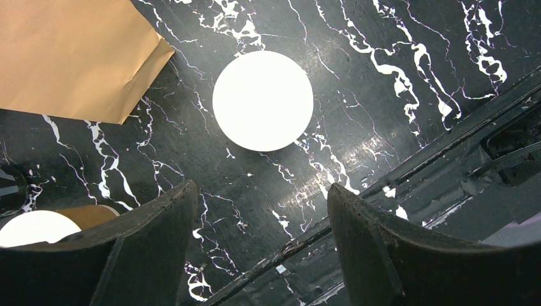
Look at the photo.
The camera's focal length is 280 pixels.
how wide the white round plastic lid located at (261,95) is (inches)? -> Best guess: 3.5 inches.
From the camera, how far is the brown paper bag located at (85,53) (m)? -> Looks like 0.212 meters.
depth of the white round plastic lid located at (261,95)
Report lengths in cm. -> The white round plastic lid located at (261,95) sits about 24.2 centimeters away.
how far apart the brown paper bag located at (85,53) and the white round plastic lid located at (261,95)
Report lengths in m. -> Around 0.143 meters.
